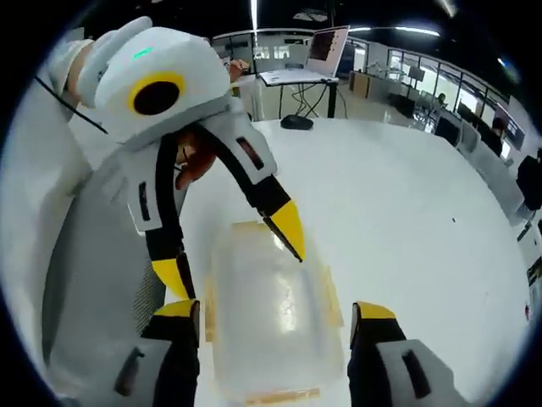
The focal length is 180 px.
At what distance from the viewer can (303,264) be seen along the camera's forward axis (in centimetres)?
23.7

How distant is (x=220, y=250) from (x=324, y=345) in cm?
19.7

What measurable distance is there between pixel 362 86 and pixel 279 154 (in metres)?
4.624

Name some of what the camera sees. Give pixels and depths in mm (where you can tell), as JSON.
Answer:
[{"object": "table", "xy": [406, 212], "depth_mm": 279}, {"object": "yellow side latch", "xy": [332, 298], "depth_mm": 198}, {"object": "laptop", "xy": [326, 42]}, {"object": "computer mouse", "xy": [296, 121], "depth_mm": 479}]

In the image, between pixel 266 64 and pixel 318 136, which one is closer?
pixel 318 136

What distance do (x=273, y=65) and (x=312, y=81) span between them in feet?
16.364

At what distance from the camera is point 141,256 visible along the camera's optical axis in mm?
226

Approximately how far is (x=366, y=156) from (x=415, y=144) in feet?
1.038

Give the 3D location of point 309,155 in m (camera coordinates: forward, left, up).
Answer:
(0.399, -0.088, 0.145)

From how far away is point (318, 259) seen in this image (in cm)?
24.0

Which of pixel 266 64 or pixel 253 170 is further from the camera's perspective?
pixel 266 64

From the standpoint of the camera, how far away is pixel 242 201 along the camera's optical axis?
318 millimetres

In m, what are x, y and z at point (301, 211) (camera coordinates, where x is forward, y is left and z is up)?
(0.294, -0.049, 0.009)

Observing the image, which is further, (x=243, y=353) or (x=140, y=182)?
(x=243, y=353)

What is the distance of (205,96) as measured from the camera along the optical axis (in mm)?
79

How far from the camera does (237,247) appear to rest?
0.261m

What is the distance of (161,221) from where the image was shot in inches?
4.11

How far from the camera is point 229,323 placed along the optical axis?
191 mm
